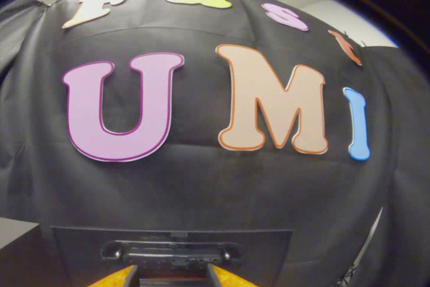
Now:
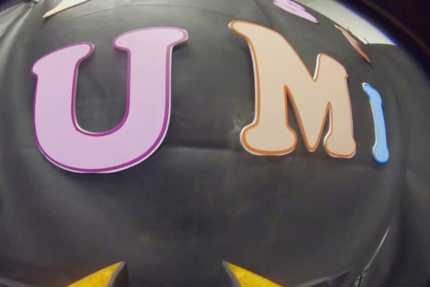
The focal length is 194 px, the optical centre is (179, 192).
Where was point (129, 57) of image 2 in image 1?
[141, 77]
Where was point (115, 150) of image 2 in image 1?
[131, 146]
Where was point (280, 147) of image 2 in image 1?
[250, 144]
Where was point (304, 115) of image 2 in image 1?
[273, 120]
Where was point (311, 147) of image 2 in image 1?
[279, 145]
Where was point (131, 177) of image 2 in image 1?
[141, 164]
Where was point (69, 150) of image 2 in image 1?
[97, 145]
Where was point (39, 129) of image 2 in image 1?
[72, 129]
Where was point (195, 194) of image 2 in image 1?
[187, 178]
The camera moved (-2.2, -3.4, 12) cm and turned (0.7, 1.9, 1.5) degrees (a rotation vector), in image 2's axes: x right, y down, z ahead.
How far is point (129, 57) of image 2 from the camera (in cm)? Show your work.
In image 1: (141, 77)
Lens distortion: too large to triangulate
Estimated depth: about 22.2 cm
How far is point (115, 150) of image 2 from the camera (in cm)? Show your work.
In image 1: (131, 146)
Lens distortion: too large to triangulate
Estimated depth: about 28.0 cm
